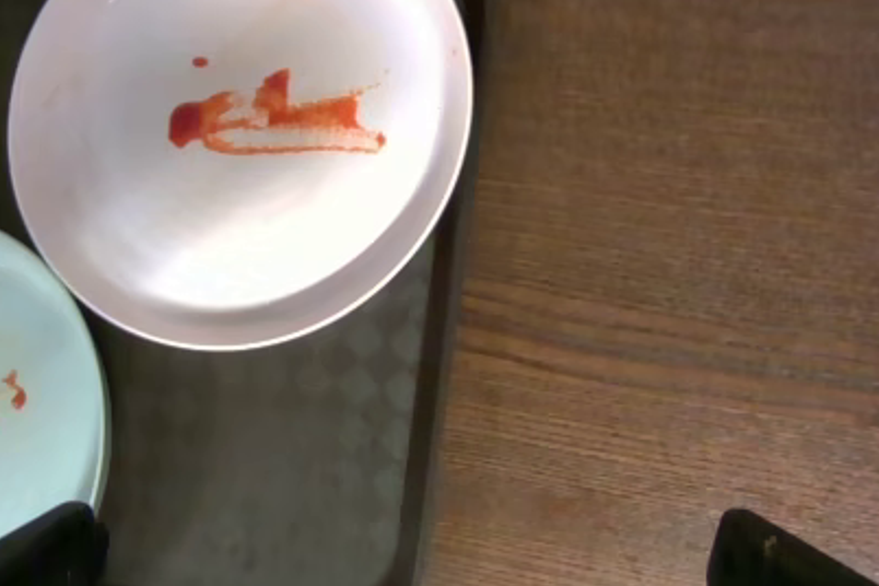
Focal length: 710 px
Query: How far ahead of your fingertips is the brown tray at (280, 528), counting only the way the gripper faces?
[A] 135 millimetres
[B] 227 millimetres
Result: [A]
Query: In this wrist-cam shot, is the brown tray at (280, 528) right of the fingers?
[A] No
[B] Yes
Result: [A]
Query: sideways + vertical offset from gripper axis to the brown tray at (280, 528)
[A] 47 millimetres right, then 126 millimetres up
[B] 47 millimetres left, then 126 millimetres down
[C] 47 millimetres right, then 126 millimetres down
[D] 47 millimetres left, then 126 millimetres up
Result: [B]
